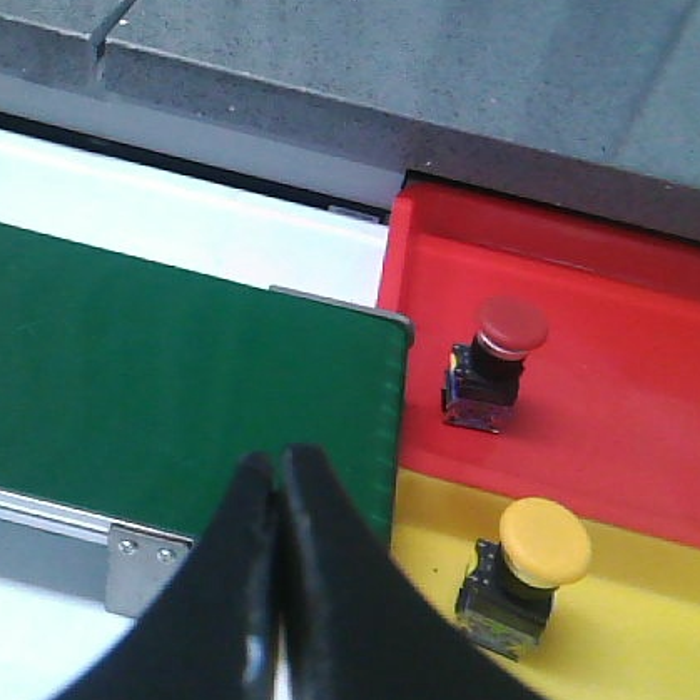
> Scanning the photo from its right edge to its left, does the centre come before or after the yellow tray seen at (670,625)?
After.
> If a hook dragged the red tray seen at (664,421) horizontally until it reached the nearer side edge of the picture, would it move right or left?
Right.
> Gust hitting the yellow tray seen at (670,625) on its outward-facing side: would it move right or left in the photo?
Left.
